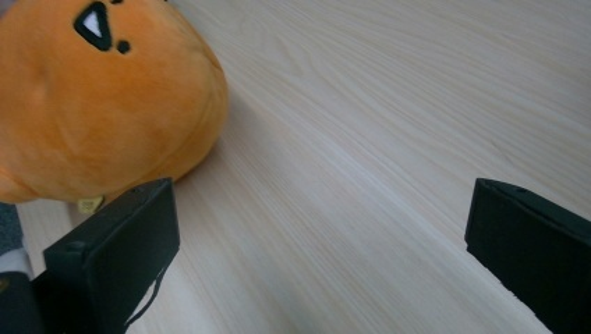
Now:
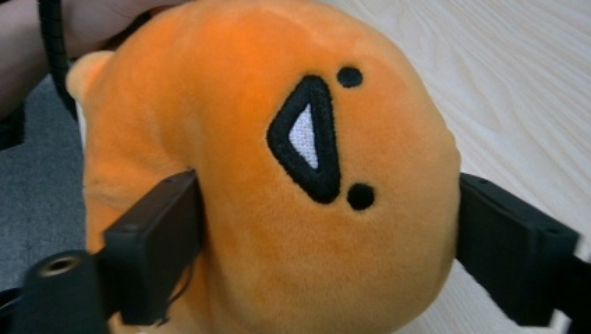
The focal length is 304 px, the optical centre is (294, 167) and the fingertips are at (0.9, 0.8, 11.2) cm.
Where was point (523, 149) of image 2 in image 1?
[315, 84]
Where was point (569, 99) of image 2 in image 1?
[345, 54]
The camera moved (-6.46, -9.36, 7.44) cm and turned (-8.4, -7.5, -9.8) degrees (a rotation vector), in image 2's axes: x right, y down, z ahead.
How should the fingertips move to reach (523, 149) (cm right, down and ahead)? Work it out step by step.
Match in image 1: (315, 84)
Lens distortion: small
With the camera's turn undone = (315, 84) rotated by (8.4, 7.5, 9.8) degrees = (377, 40)
Disparity in x = 377 - 523 = -146 px
Pixels from centre = 377 - 294 = 83 px
Depth = (focal length × move right - pixels from centre × move ahead) / disparity = (304 × (-6.46) - 83 × 7.44) / (-146) = (-1963.84 - 617.52) / (-146) = -2581.36 / (-146) = 17.7 cm
Right of the camera ≈ 13.5 cm
Down from the camera ≈ -1.1 cm
Offset = (right, down, depth) - fingertips = (13.5, -1.1, 17.7) - (0.9, 0.8, 11.2) = (12.6, -1.9, 6.5) cm
Between the fingers? no
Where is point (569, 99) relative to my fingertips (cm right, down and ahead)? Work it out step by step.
Match in image 1: (345, 54)
Lens distortion: small
With the camera's turn undone = (345, 54) rotated by (8.4, 7.5, 9.8) degrees = (417, 10)
Disparity in x = 417 - 569 = -152 px
Pixels from centre = 417 - 294 = 123 px
Depth = (focal length × move right - pixels from centre × move ahead) / disparity = (304 × (-6.46) - 123 × 7.44) / (-152) = (-1963.84 - 915.12) / (-152) = -2878.96 / (-152) = 18.9 cm
Right of the camera ≈ 17.3 cm
Down from the camera ≈ -4.3 cm
Offset = (right, down, depth) - fingertips = (17.3, -4.3, 18.9) - (0.9, 0.8, 11.2) = (16.4, -5.1, 7.7) cm
Between the fingers? no
